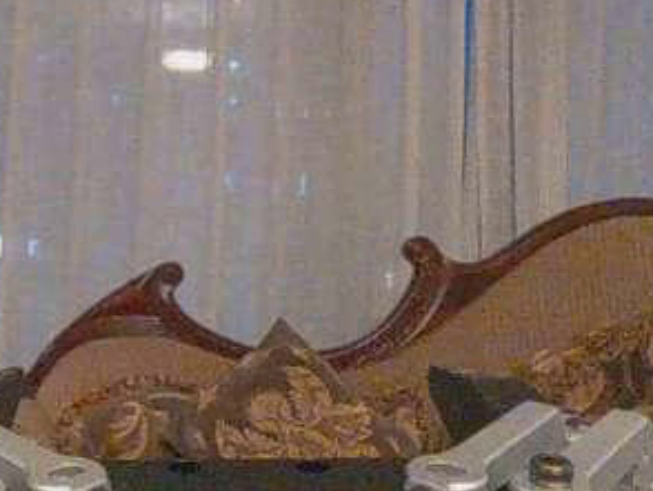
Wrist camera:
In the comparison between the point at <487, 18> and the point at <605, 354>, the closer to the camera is the point at <605, 354>.
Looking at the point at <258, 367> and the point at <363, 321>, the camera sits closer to the point at <258, 367>.
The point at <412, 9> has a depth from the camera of 262 centimeters.
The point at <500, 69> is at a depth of 272 centimeters.
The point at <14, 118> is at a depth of 242 centimeters.
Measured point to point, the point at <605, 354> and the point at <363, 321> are 90 centimeters apart.
